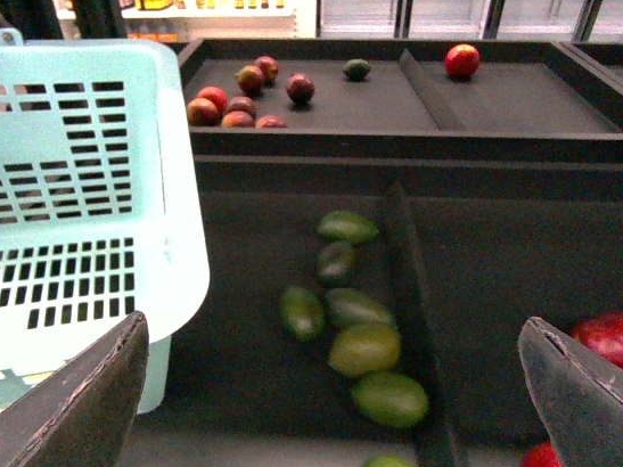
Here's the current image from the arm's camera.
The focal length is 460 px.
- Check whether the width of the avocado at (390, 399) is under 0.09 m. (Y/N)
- Y
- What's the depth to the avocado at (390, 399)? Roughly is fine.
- 47 cm
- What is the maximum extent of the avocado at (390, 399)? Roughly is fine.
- 8 cm
